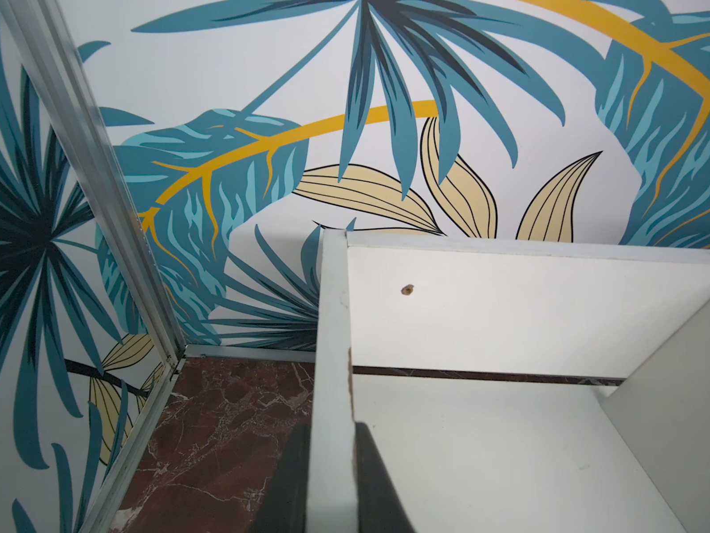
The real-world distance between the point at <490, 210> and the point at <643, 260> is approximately 26.6 cm.
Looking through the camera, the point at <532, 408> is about 21.0 cm away.
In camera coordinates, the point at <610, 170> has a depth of 38.1 cm.
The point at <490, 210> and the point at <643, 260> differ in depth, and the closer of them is the point at <643, 260>.
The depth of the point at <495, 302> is 15.9 cm.
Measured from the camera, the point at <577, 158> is 37.0 cm away.
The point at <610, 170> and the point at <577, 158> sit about 4.7 cm from each other.
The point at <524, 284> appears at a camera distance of 15.3 cm.
